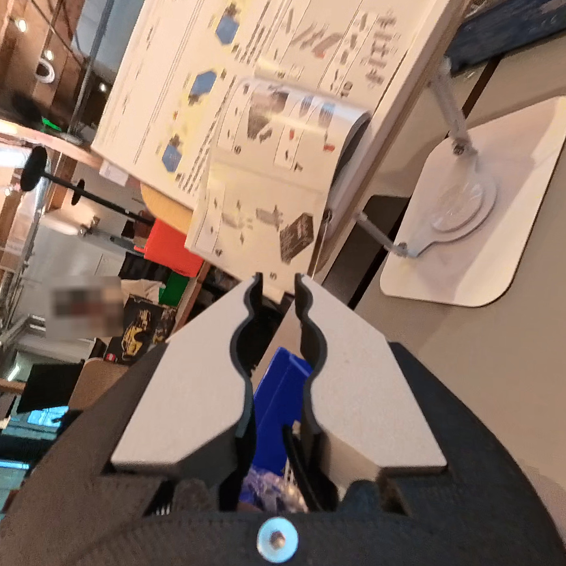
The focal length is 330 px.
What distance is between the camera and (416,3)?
0.278 meters

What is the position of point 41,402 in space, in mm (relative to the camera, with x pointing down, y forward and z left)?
(622, 1596, 1229)

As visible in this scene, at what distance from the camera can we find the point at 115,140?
1.393ft

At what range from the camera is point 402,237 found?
0.450 meters

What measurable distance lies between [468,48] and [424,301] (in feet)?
1.125

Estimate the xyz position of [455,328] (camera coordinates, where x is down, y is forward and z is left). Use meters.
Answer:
(0.050, 0.332, -0.176)

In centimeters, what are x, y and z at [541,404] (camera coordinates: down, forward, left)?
(9.6, 24.6, -19.9)

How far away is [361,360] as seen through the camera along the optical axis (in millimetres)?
87

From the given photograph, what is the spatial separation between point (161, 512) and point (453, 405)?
2.58 inches

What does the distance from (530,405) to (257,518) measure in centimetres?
29.1

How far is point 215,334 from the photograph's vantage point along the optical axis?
96 mm

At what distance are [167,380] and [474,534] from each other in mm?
69

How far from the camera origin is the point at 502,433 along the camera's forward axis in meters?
0.258

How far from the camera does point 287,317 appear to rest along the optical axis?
2.085 feet

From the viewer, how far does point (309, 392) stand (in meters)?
0.077

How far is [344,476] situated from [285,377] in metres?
0.364

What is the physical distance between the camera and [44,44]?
5169mm
